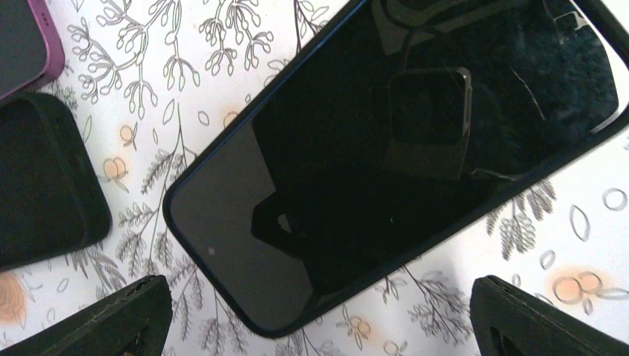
Question: Do you see a phone anywhere? Answer yes or no.
Answer: Yes.

